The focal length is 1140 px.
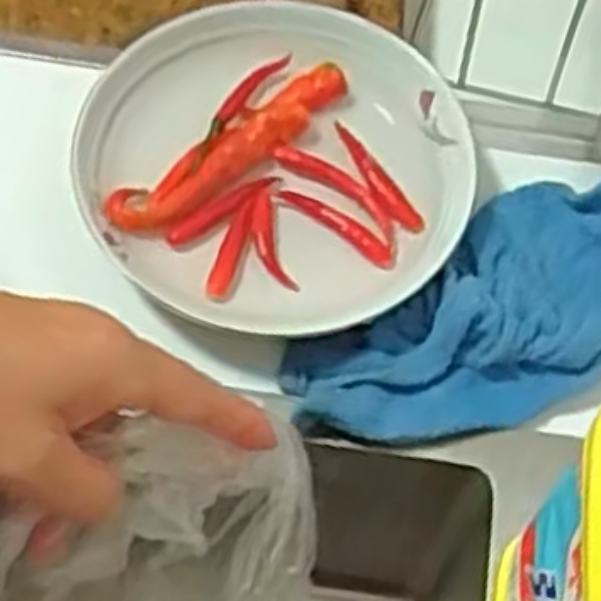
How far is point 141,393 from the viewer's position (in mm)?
367

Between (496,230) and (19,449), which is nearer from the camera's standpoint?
(19,449)

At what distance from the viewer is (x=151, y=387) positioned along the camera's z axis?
0.37 m

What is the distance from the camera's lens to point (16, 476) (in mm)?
335

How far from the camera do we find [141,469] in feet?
1.29

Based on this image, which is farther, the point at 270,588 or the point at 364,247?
the point at 364,247

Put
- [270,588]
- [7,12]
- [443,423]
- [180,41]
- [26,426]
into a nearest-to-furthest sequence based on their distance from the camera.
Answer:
[26,426], [270,588], [443,423], [180,41], [7,12]

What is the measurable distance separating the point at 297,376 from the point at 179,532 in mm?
115

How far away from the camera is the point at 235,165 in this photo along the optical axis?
0.53 m

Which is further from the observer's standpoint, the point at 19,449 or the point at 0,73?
the point at 0,73

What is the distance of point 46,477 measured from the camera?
33.8 centimetres

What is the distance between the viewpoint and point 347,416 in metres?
0.47

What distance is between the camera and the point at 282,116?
0.54m

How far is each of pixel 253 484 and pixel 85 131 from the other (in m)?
0.19

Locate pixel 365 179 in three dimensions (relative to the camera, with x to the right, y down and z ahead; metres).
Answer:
(0.030, -0.055, 0.529)

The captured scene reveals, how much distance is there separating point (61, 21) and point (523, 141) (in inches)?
10.78

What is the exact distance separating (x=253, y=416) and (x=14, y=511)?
3.47 inches

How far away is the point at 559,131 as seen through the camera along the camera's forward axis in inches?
22.34

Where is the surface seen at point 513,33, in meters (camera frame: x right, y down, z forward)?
(0.151, -0.189, 0.825)

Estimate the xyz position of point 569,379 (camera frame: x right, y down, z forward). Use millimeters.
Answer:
(117, 35, 494)

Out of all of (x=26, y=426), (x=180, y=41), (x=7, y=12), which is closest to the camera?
(x=26, y=426)

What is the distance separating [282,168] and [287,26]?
75 millimetres

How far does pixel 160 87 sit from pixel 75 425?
0.743ft
